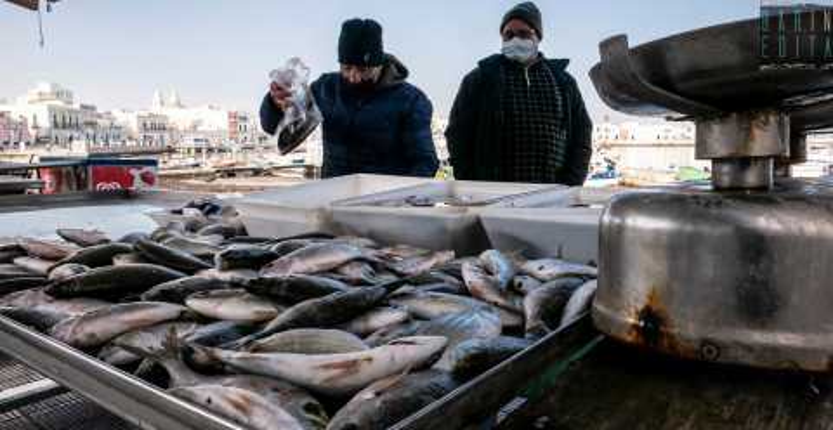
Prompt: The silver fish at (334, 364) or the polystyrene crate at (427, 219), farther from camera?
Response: It would be the polystyrene crate.

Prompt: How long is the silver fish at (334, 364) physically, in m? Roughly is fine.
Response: It measures roughly 0.3 metres.

